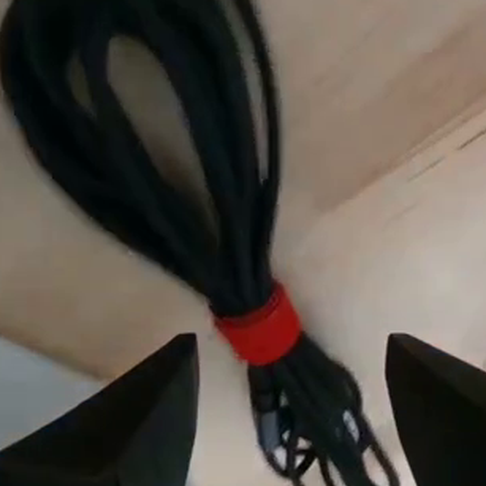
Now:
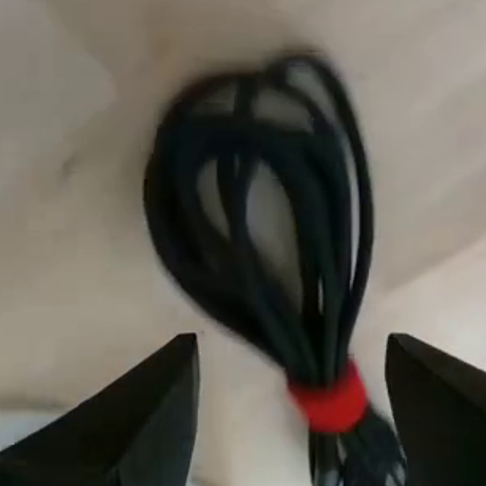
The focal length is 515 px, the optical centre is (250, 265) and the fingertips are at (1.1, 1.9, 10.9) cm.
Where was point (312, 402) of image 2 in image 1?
[238, 333]
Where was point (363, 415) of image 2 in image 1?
[291, 345]
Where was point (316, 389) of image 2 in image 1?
[240, 317]
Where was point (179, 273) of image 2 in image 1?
[60, 176]
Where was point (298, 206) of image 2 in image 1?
[177, 79]
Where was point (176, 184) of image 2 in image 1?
[36, 71]
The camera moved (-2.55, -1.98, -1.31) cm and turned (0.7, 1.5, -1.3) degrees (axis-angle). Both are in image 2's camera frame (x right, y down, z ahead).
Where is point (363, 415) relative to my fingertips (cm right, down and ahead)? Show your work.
Same point in image 1: (291, 345)
Lens distortion: small
Without the rotation = (291, 345) rotated by (-0.7, -1.5, 1.3) degrees = (276, 352)
Shift in x = 276 − 363 = -87 px
Pixels from centre = 276 − 250 = 26 px
Depth = (focal length × move right − pixels from centre × move ahead) / shift = (515 × (-2.55) − 26 × (-1.31)) / (-87) = (-1313.25 − (-34.06)) / (-87) = -1279.19 / (-87) = 14.7 cm
Right of the camera = (x − centre x) × depth / focal length = (363 − 250) × 14.7 / 515 = 3.2 cm
Down from the camera = (y − centre y) × depth / focal length = (415 − 265) × 14.7 / 515 = 4.3 cm
Offset = (right, down, depth) − fingertips = (3.2, 4.3, 14.7) − (1.1, 1.9, 10.9) = (2.1, 2.4, 3.8) cm
If I closed now, would that point be between the fingertips? no
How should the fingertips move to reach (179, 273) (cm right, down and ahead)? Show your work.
Same point in image 1: (60, 176)
Lens distortion: small
Without the rotation = (60, 176) rotated by (-0.7, -1.5, 1.3) degrees = (47, 177)
Shift in x = 47 − 179 = -132 px
Pixels from centre = 47 − 250 = -203 px
Depth = (focal length × move right − pixels from centre × move ahead) / shift = (515 × (-2.55) − (-203) × (-1.31)) / (-132) = (-1313.25 − 265.93) / (-132) = -1579.18 / (-132) = 12.0 cm
Right of the camera = (x − centre x) × depth / focal length = (179 − 250) × 12.0 / 515 = -1.7 cm
Down from the camera = (y − centre y) × depth / focal length = (273 − 265) × 12.0 / 515 = 0.2 cm
Offset = (right, down, depth) − fingertips = (-1.7, 0.2, 12.0) − (1.1, 1.9, 10.9) = (-2.8, -1.7, 1.1) cm
If I closed now, would that point be between the fingertips? no
